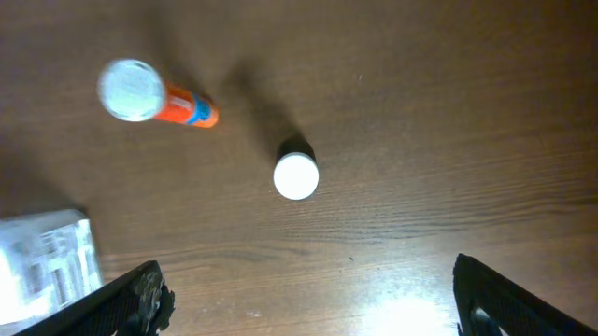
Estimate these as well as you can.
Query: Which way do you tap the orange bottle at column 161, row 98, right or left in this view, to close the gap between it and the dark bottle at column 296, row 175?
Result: Right.
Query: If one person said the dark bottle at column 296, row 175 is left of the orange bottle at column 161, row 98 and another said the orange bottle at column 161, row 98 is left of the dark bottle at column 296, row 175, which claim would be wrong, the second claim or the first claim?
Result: The first claim.
